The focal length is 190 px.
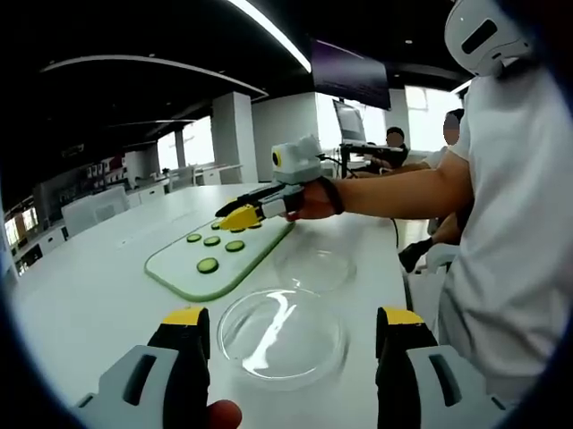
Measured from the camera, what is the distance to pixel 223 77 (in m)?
2.75

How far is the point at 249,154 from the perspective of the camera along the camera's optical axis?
14.422 ft

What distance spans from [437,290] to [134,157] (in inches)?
306.62

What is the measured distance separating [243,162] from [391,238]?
4369mm

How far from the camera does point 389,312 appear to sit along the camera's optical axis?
0.09 meters

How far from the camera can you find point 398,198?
29.5 centimetres

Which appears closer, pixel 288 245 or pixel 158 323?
pixel 158 323

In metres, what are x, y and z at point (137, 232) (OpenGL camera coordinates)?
(-0.443, -0.045, -0.404)

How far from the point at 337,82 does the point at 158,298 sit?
105.1 centimetres

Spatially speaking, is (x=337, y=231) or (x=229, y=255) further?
(x=337, y=231)

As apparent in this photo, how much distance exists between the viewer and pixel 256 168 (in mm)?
4750

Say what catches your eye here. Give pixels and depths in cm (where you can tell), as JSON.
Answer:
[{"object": "petri dish", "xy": [283, 337], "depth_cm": 14.3}, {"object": "table", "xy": [81, 304]}]

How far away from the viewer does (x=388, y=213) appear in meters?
0.31

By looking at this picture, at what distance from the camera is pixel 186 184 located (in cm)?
244.1

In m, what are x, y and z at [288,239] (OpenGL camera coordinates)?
(-0.007, -0.038, -0.328)

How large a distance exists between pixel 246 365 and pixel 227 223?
0.18 meters

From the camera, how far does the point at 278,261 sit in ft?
0.86

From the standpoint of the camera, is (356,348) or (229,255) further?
(229,255)
